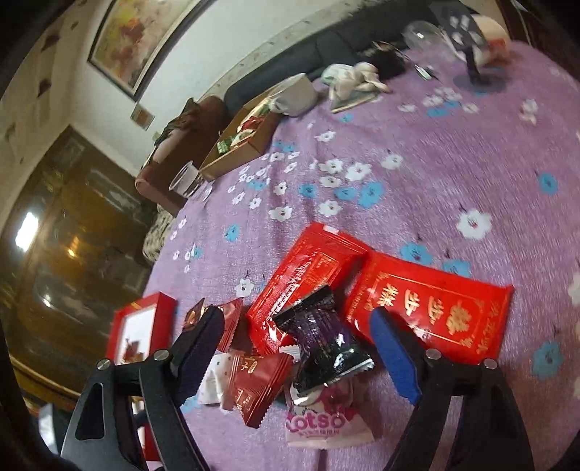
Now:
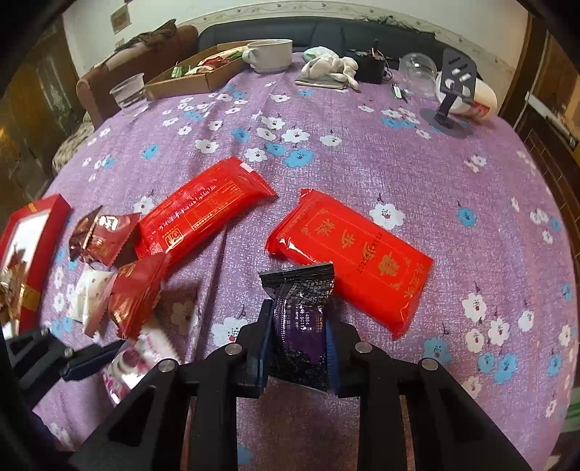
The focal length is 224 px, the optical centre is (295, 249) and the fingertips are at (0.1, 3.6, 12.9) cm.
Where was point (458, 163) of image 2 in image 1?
[515, 122]
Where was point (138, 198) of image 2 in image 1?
[236, 281]
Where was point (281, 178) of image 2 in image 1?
[362, 223]
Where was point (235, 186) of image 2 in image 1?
[327, 257]
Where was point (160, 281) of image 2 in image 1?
[282, 378]
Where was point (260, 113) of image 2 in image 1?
[316, 161]
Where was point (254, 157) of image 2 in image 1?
[329, 211]
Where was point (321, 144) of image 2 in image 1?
[385, 169]
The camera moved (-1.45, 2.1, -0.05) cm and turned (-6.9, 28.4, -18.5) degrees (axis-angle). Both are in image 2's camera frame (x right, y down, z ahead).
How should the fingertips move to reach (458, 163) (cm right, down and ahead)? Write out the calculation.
In image 1: (515, 122)
Lens distortion: too large to triangulate
Estimated depth ≈ 19.6 cm
Right of the camera ≈ 19.0 cm
Down from the camera ≈ -10.1 cm
Offset = (right, down, depth) − fingertips = (19.0, -10.1, 19.6) − (0.1, 3.6, 12.9) = (18.9, -13.7, 6.7) cm
Between the fingers? no
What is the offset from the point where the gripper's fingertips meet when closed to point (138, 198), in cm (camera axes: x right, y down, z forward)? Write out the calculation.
In image 1: (236, 281)
Lens distortion: too large to triangulate
Estimated depth ≈ 17.5 cm
Right of the camera ≈ -15.4 cm
Down from the camera ≈ -5.1 cm
Offset = (right, down, depth) − fingertips = (-15.4, -5.1, 17.5) − (0.1, 3.6, 12.9) = (-15.5, -8.7, 4.6) cm
Between the fingers? no
